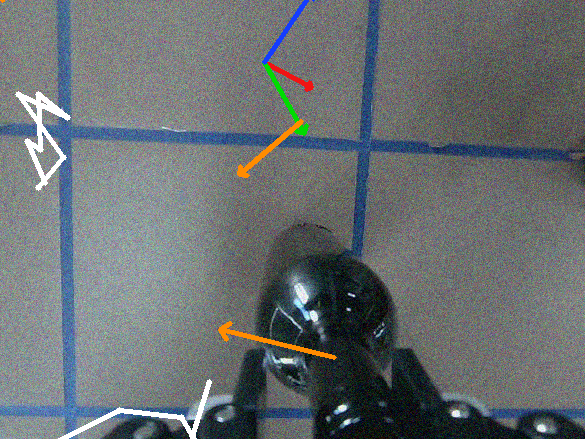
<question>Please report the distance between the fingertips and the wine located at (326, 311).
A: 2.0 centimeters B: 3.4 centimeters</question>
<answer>B</answer>
